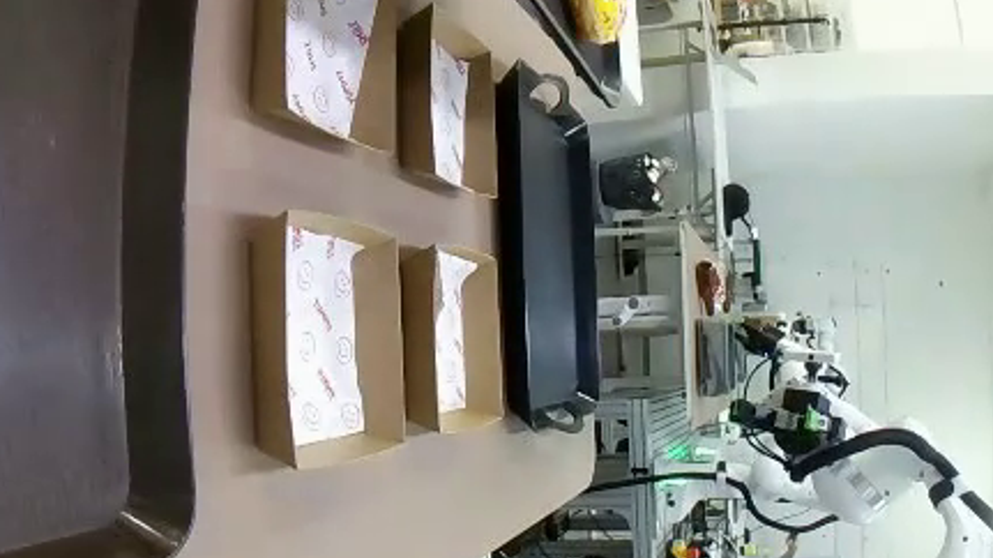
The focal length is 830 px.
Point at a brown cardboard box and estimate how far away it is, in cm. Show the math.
Pixel: (376, 344)
Endpoints: (322, 214), (332, 465)
Apparent span = sqrt((332 - 322)^2 + (465 - 214)^2) = 251 px
True span: about 15.9 cm
Distance from the camera = focal length * true span / apparent span = 830 * 15.9 / 251 = 52.6 cm
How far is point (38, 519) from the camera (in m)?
0.286
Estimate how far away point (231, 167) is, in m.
0.419
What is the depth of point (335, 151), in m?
0.525
